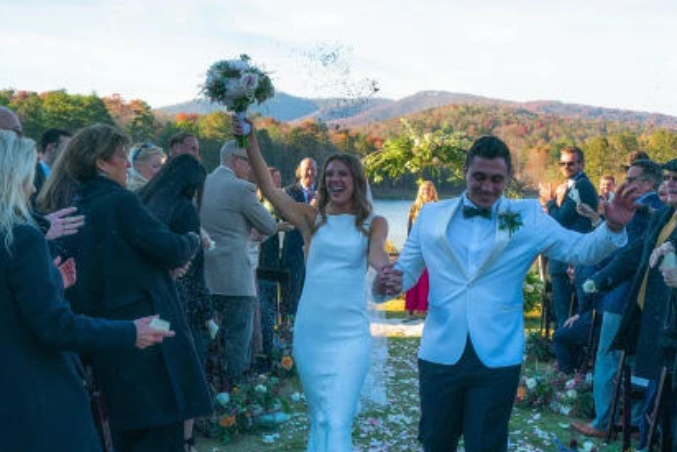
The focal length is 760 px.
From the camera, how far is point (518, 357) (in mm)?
4272

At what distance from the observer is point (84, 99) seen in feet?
79.6

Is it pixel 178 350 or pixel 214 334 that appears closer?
pixel 178 350

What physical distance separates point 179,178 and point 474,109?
1965 inches

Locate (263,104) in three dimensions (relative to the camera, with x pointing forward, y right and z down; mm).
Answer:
(5351, -502, -831)

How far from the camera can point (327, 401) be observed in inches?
187

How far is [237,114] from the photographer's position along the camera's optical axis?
5.08 metres

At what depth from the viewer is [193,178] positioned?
5.71 metres

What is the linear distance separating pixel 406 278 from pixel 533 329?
7093 mm

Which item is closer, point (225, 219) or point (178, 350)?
point (178, 350)

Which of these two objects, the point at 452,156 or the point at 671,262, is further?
the point at 452,156

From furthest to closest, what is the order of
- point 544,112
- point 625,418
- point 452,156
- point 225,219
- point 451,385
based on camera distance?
point 544,112 → point 452,156 → point 225,219 → point 625,418 → point 451,385

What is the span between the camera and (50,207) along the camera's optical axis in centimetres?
481

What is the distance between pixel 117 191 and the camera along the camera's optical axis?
4454mm

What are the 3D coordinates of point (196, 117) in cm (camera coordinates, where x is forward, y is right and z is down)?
(2413, -432, -331)

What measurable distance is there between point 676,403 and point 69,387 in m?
3.70

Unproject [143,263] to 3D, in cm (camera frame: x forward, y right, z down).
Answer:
(448, -111, 22)

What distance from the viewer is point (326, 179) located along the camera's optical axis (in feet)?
15.8

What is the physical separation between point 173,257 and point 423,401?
170 centimetres

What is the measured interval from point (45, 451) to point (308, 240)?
2238 millimetres

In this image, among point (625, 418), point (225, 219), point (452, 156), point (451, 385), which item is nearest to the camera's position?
point (451, 385)

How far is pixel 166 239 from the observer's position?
14.4 feet

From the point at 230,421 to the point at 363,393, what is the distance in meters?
1.22
